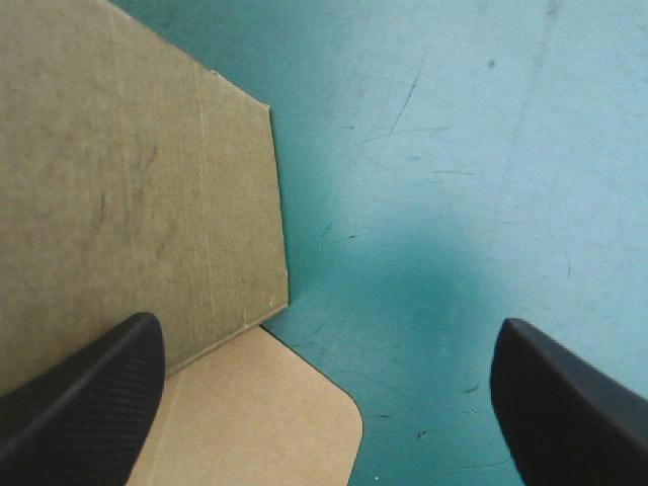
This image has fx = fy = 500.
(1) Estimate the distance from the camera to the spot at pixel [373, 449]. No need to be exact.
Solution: 10 inches.
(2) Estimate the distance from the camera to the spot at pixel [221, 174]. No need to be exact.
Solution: 7 inches.
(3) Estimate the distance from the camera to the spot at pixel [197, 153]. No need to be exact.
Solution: 7 inches.
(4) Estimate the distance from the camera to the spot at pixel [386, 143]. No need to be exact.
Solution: 10 inches.
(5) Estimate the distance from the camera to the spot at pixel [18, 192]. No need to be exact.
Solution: 4 inches.
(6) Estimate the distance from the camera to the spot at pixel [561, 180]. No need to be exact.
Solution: 9 inches.
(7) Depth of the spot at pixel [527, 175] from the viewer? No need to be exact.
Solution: 9 inches.
